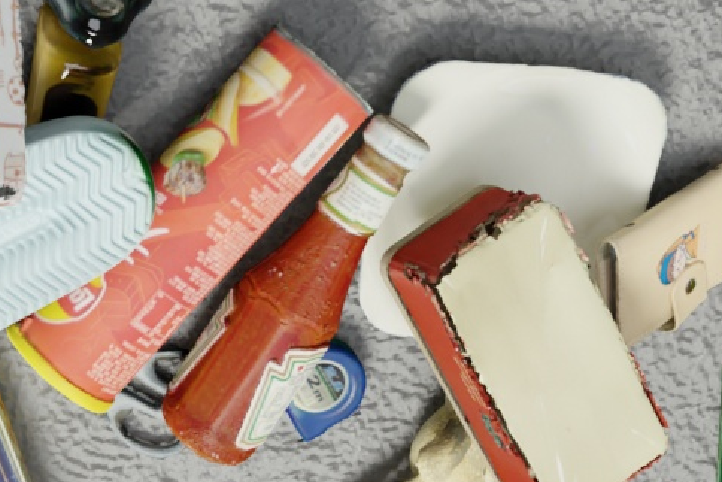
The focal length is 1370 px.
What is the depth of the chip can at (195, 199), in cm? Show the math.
Opposite edges: (328, 65), (45, 381)
Real span across the line of sight ≈ 22.2 cm
Apparent span = √((328 - 45)² + (381 - 65)²) = 424 px
Depth = focal length · real span / apparent span = 1370 · 22.2 / 424 = 71.7 cm
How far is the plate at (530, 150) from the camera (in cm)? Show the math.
Opposite edges: (391, 117), (667, 117)
Real span across the line of sight ≈ 15.5 cm
Apparent span = 667 - 391 = 276 px
Depth = focal length · real span / apparent span = 1370 · 15.5 / 276 = 76.9 cm
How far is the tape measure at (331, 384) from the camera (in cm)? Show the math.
Opposite edges: (358, 358), (298, 434)
Real span across the line of sight ≈ 5.6 cm
Apparent span = √((358 - 298)² + (434 - 358)²) = 97 px
Depth = focal length · real span / apparent span = 1370 · 5.6 / 97 = 79.1 cm
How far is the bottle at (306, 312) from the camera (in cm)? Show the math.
Opposite edges: (406, 126), (191, 449)
Real span across the line of sight ≈ 20.7 cm
Apparent span = √((406 - 191)² + (449 - 126)²) = 388 px
Depth = focal length · real span / apparent span = 1370 · 20.7 / 388 = 73.1 cm
